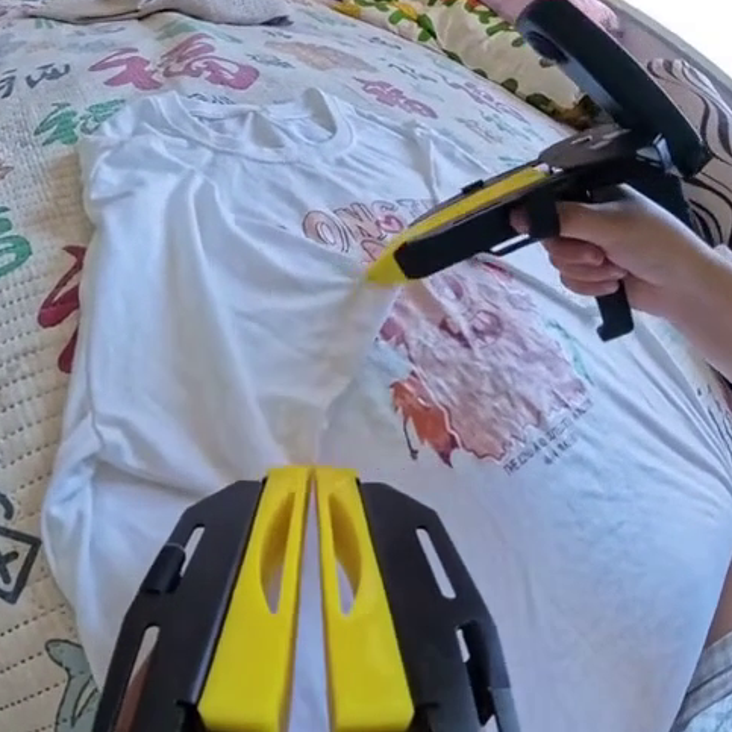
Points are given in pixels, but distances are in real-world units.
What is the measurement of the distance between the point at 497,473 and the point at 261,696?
0.192m

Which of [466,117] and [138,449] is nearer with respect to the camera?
[138,449]

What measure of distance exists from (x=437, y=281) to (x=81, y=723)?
0.308 metres

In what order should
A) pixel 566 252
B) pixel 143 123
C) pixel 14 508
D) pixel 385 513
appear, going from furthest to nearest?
pixel 143 123 → pixel 566 252 → pixel 14 508 → pixel 385 513

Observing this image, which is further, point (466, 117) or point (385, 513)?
point (466, 117)

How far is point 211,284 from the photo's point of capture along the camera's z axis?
219mm

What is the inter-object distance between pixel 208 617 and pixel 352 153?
383 millimetres

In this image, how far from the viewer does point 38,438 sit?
14.1cm

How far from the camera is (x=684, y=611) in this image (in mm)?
217

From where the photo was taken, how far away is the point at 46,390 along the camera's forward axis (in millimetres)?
154

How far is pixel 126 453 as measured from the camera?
0.148 metres

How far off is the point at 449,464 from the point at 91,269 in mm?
211

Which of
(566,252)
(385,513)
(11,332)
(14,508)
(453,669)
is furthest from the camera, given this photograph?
(566,252)

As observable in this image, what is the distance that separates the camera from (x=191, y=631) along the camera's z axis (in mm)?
61

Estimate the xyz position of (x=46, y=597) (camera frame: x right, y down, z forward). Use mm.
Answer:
(-114, 78, 107)

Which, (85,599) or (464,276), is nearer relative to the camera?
(85,599)

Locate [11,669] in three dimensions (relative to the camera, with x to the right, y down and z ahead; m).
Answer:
(-0.127, 0.102, 0.089)

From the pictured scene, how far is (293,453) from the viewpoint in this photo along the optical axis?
182 mm

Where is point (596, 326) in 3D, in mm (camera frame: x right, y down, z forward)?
(211, -43, 366)

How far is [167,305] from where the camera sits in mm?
200

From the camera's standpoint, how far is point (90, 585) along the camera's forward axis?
11.4 cm

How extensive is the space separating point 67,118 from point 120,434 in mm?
337

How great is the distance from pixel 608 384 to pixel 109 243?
0.366 meters
